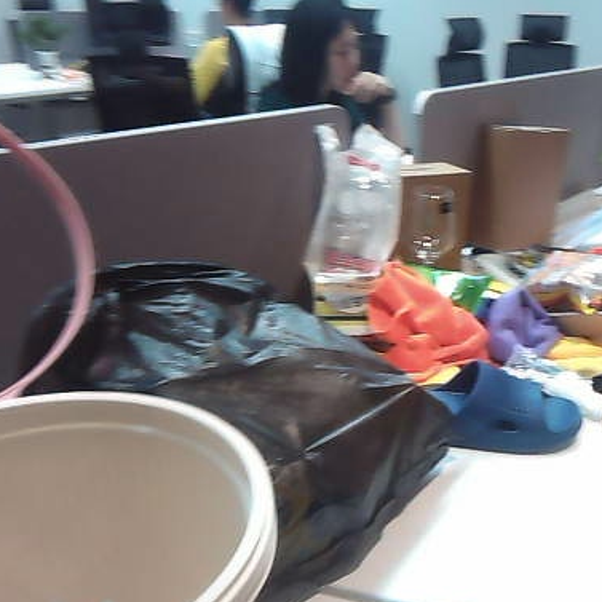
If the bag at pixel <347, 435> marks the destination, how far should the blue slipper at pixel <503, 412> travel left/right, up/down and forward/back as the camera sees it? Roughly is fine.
left 18 cm, then down 1 cm, then back 20 cm

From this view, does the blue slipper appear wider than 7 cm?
yes

